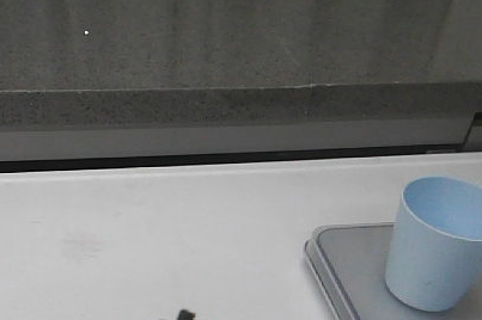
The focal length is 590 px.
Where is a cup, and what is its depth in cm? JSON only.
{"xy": [450, 247], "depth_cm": 39.9}
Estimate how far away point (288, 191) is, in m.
0.632
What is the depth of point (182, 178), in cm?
64.4
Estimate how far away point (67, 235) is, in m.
0.559
